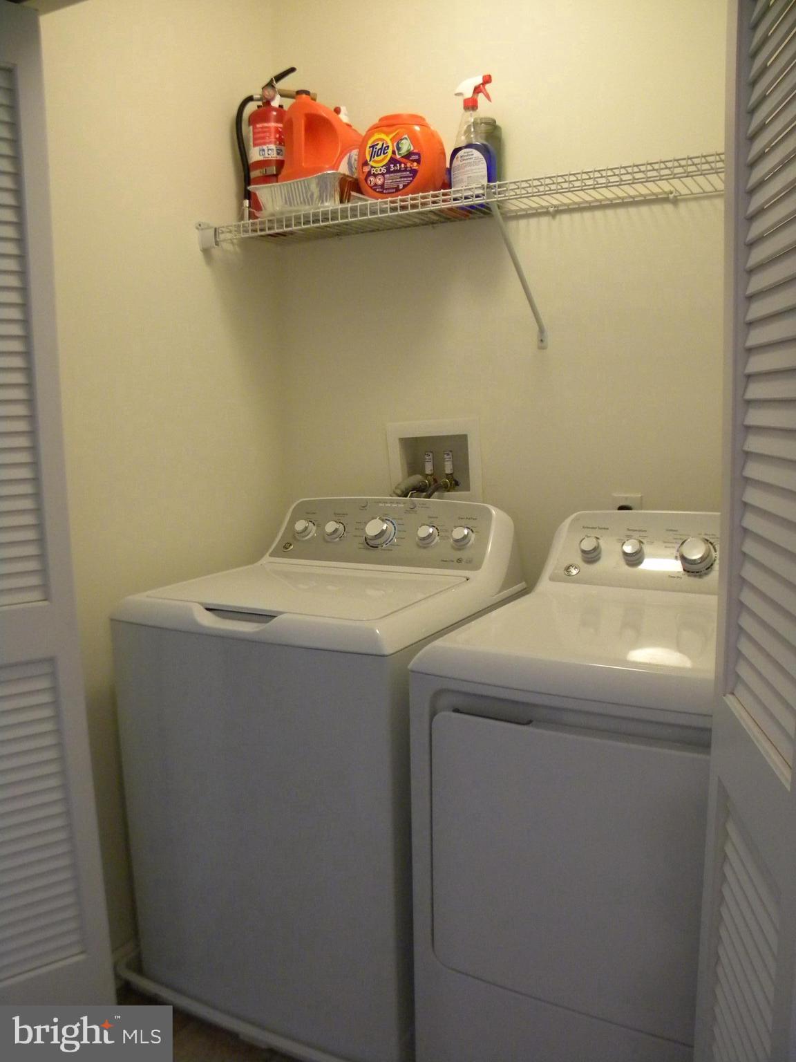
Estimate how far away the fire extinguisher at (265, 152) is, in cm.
219.0
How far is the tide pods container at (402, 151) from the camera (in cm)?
197.8
